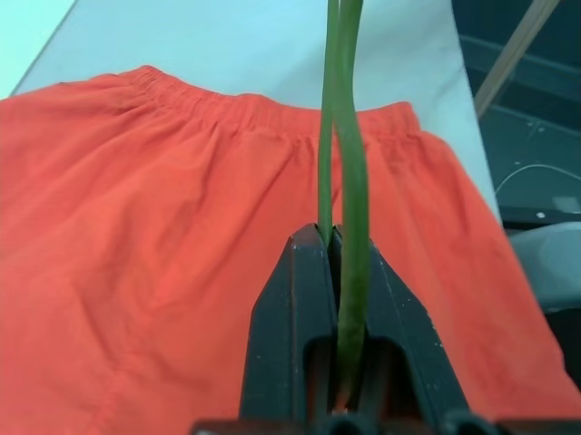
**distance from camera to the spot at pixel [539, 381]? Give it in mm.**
171 mm

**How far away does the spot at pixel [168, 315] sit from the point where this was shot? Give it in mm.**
198 mm

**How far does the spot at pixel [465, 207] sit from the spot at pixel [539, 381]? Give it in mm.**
101 mm

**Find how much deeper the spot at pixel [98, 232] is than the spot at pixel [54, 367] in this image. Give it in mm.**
29 mm

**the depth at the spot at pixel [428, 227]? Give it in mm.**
227 mm

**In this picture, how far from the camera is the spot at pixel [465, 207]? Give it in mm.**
222 mm

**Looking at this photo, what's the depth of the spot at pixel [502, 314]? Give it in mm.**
196 mm

